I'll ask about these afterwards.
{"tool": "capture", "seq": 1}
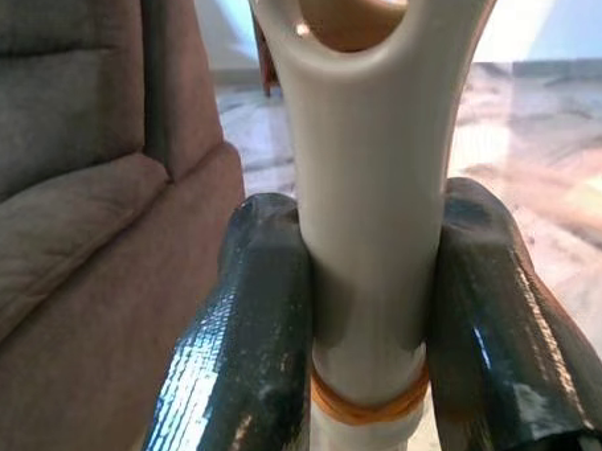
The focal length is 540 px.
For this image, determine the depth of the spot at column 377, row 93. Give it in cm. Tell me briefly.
6.0 centimetres.
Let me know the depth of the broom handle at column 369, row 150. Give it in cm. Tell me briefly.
6.5 centimetres, roughly.
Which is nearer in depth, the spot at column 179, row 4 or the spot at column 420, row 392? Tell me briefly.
It looks like the spot at column 420, row 392 is nearer.
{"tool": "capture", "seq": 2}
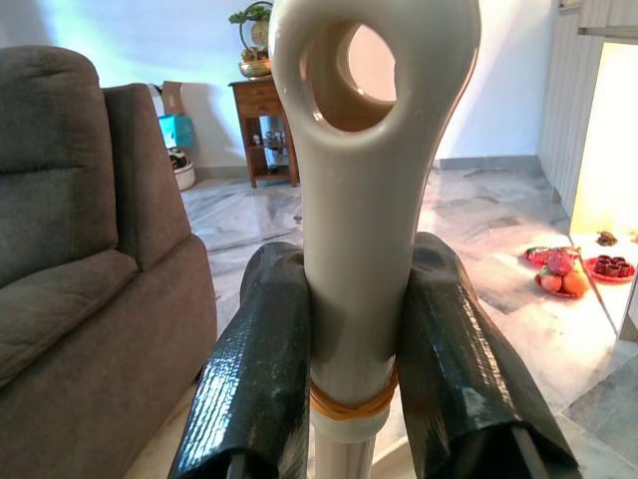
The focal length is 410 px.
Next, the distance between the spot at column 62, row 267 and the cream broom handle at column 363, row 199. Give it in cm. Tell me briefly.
About 90.9 centimetres apart.
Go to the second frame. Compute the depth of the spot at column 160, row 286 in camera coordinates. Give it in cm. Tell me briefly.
It's 91.0 centimetres away.
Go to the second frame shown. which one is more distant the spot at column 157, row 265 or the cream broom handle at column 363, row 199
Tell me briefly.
The spot at column 157, row 265 is further.
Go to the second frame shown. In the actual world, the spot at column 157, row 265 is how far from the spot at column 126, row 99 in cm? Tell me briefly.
The distance is about 36.6 centimetres.
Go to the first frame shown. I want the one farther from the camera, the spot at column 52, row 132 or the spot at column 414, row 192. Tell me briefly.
That's the spot at column 52, row 132.
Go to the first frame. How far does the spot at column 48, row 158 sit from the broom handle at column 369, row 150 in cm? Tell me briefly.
I'd say 91.0 centimetres.
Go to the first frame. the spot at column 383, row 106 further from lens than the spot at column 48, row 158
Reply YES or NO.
NO
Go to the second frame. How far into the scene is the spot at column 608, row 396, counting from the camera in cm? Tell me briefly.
About 99.2 centimetres from the camera.
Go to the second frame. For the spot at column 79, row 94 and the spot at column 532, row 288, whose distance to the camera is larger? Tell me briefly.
I'd go with the spot at column 532, row 288.
